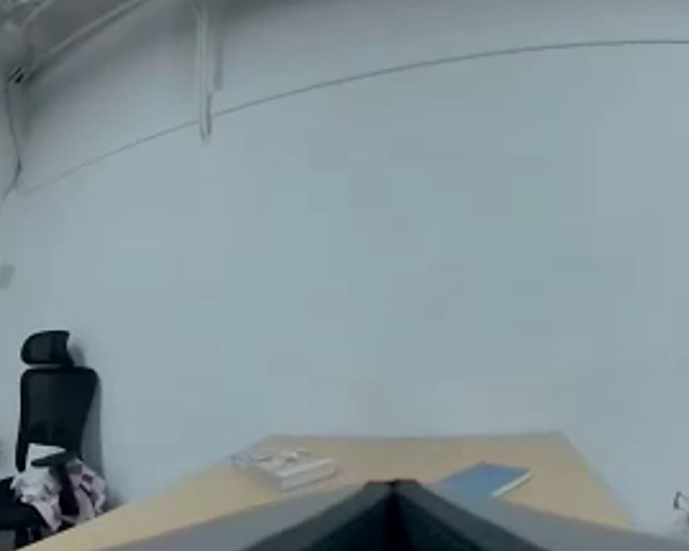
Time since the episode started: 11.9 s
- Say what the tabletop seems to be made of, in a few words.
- light-coloured wood
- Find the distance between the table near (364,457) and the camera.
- roughly 1.00 metres
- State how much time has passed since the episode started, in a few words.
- 11.9 s
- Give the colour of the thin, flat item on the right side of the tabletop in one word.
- blue
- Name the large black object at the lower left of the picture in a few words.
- an office chair
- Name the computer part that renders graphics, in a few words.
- the graphics card (GPU)
